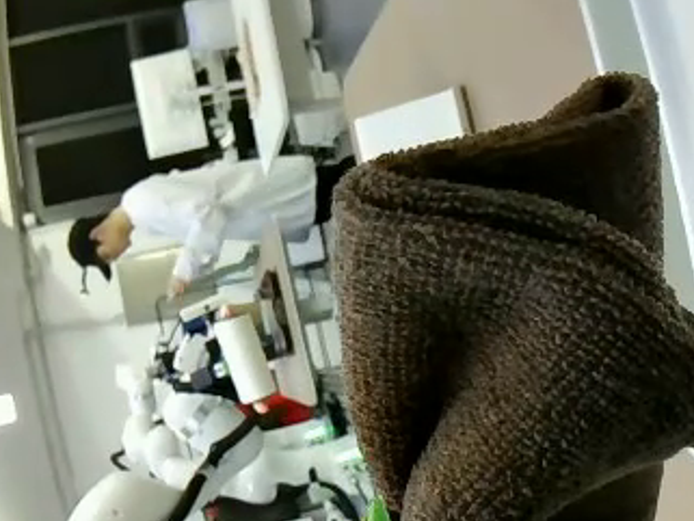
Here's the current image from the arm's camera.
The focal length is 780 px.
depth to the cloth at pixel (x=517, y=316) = 4.5 inches
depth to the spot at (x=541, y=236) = 4.4 inches
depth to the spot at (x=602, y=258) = 4.3 inches
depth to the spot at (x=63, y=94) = 232.8 inches
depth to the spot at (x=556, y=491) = 4.5 inches
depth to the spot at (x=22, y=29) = 226.9 inches
